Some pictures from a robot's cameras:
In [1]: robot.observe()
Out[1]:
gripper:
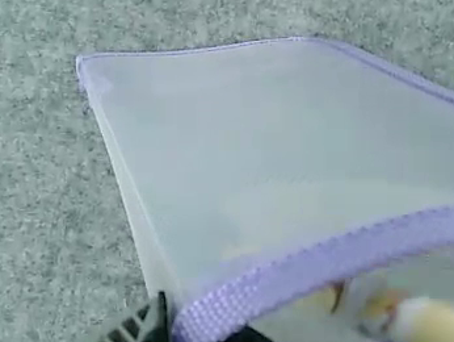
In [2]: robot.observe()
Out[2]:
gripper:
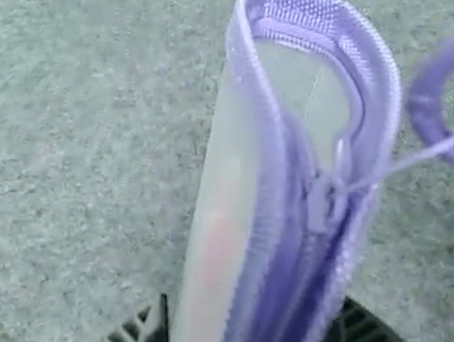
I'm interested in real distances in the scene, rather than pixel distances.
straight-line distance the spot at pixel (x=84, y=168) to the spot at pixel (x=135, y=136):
4 centimeters
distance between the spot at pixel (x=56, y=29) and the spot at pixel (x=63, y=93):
7 centimeters
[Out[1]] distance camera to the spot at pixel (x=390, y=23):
32 centimeters
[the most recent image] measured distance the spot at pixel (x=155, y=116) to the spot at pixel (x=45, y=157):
8 centimeters
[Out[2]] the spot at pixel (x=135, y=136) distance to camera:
40 centimeters
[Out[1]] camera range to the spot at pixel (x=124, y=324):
12 centimeters
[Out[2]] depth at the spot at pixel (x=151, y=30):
47 centimeters
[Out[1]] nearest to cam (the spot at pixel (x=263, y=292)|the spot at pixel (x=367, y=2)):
the spot at pixel (x=263, y=292)
